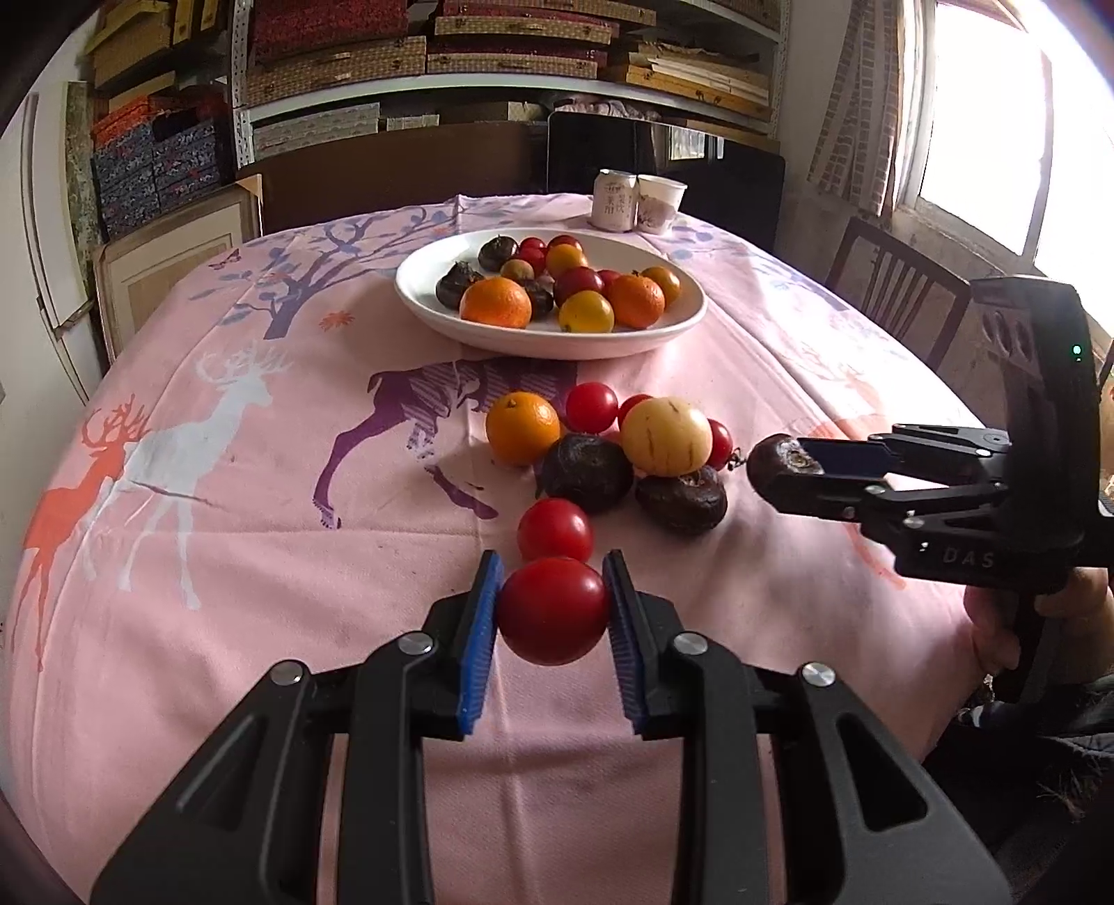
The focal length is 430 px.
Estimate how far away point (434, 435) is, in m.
0.232
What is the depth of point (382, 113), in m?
0.930
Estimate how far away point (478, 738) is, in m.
0.120
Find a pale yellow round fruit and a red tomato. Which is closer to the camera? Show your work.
Pale yellow round fruit: pixel (667, 435), depth ≈ 17.5 cm
Red tomato: pixel (551, 608), depth ≈ 9.7 cm
Comparison: 9.7 < 17.5
Closer: red tomato
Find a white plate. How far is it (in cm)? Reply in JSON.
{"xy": [543, 340], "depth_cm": 24.6}
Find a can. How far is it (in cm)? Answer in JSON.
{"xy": [613, 193], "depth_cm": 51.8}
